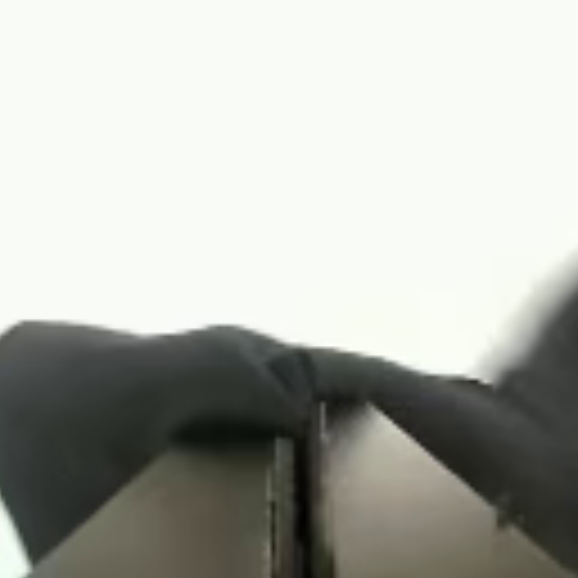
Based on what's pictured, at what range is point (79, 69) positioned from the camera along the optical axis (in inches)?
16.60

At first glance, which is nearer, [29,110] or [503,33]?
[29,110]

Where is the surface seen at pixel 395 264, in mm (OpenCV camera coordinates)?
(46, -11, 466)

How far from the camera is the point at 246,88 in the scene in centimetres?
45.1

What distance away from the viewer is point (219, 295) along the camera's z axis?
1.409 ft

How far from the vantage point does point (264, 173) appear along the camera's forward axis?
448mm

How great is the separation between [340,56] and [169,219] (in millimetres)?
112

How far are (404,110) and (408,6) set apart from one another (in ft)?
0.169

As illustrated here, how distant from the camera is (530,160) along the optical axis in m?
0.507

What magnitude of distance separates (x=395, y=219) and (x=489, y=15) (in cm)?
12.1

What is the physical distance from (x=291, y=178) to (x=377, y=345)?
78 mm

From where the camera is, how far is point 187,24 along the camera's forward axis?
44.4cm

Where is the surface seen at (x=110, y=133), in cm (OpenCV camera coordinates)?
(-7.0, -6.1, 42.3)

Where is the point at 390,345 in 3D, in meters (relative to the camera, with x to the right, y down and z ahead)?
(0.043, 0.024, 0.456)

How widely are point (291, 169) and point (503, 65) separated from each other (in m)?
0.129

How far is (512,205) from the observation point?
0.497m

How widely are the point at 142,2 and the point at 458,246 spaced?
0.172m

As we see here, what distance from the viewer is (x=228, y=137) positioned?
17.47 inches

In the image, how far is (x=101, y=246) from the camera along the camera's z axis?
0.414m
